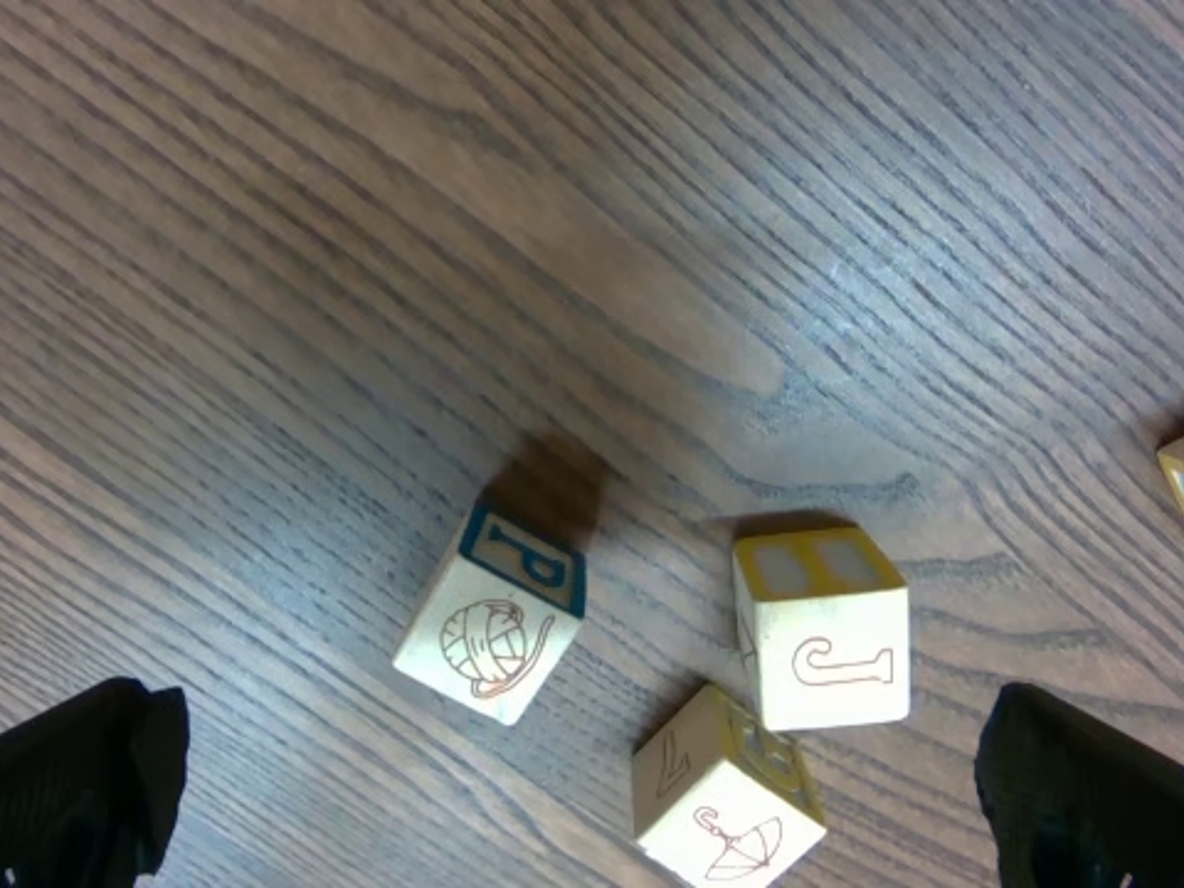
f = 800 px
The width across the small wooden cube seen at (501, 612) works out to 3.0 centimetres.
